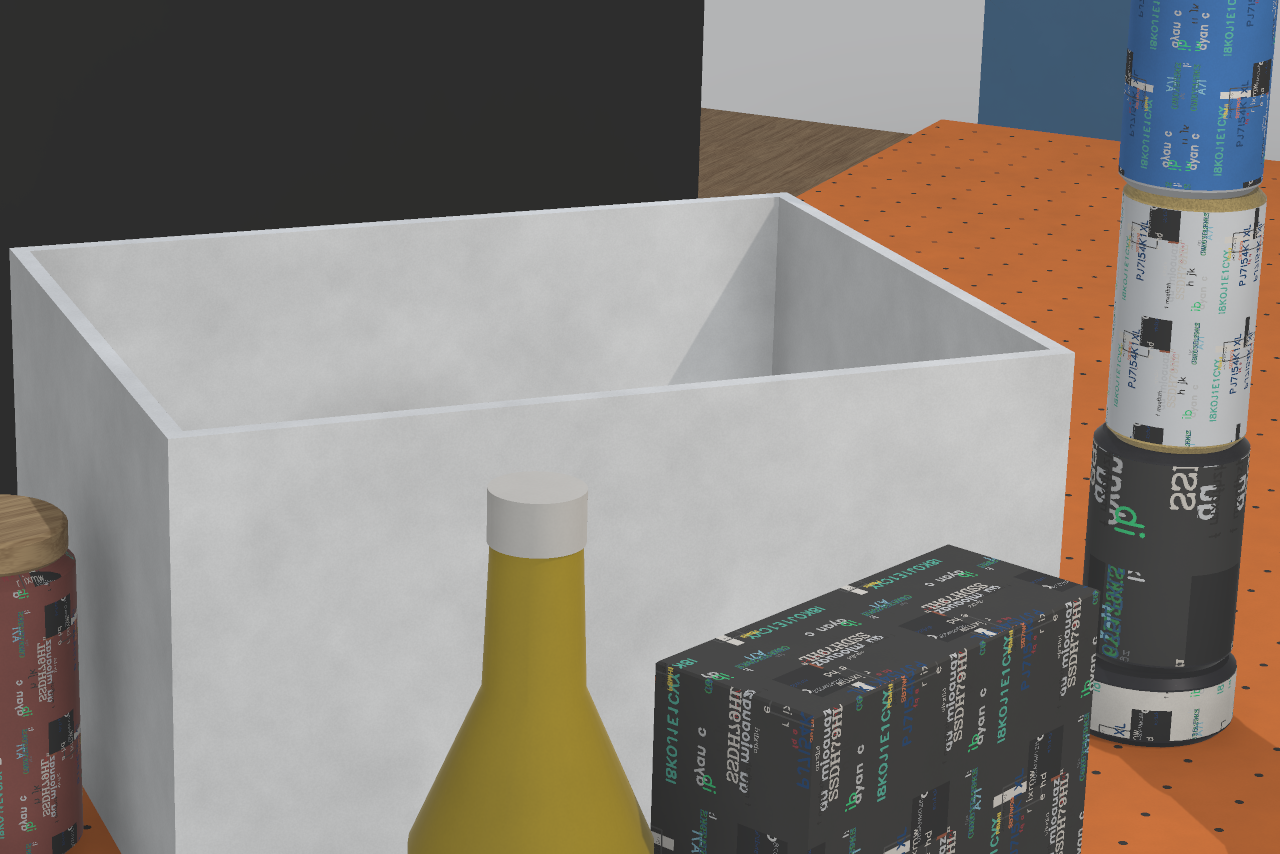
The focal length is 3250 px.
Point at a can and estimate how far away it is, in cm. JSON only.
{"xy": [1184, 320], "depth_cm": 148.9}
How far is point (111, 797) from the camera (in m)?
1.42
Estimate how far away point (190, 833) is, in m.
1.31
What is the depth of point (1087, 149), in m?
2.77
